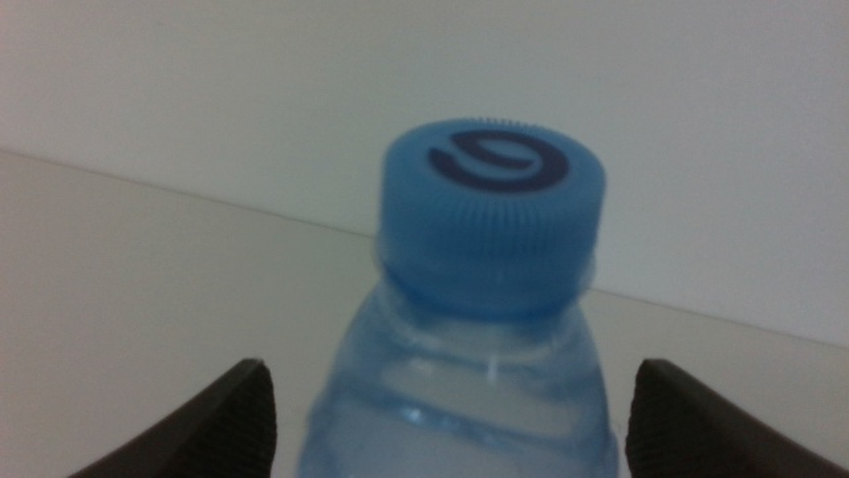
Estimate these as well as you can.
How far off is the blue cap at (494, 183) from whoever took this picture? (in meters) 0.337 meters
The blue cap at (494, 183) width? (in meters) 0.125 meters
